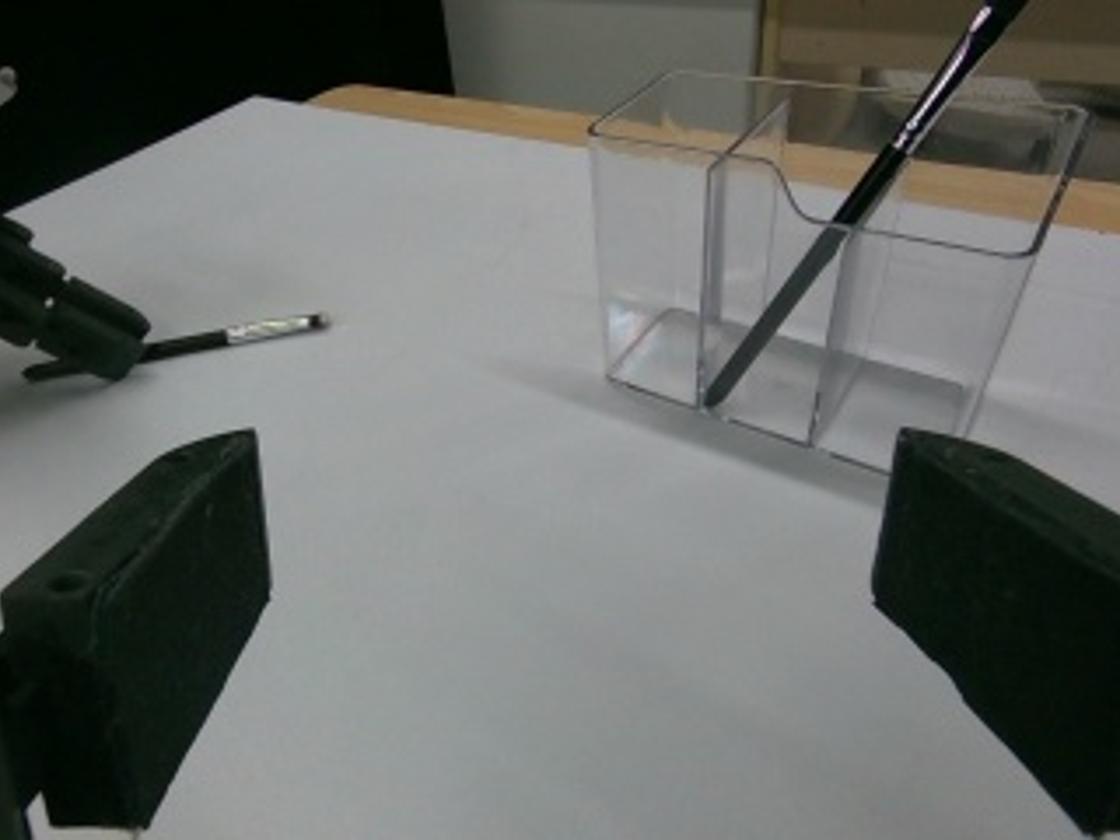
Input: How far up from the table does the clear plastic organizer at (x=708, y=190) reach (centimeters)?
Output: 9.9
